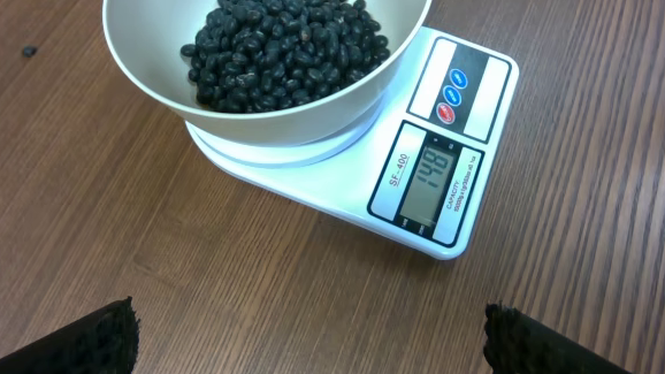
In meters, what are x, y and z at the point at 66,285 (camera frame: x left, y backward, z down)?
(0.178, -0.240, 0.066)

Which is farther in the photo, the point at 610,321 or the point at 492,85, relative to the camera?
the point at 492,85

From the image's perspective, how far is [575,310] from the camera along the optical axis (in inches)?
8.68

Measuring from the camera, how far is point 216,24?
237 millimetres

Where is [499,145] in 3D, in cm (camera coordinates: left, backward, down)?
(-11.4, -25.9, -2.8)

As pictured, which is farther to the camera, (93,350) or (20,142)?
(20,142)

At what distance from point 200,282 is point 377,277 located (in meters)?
0.113

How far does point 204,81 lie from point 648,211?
0.289 m

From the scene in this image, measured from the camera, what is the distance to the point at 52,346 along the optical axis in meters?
0.065

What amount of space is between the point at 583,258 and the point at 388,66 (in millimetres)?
175

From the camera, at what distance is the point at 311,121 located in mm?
172

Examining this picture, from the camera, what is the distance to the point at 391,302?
226mm

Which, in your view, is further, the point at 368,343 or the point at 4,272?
the point at 4,272

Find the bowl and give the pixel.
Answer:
(147, 69)

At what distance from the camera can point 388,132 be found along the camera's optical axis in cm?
24.1

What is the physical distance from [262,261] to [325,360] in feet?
0.232

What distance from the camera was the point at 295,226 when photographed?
9.69 inches

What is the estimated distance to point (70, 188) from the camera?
0.265 meters
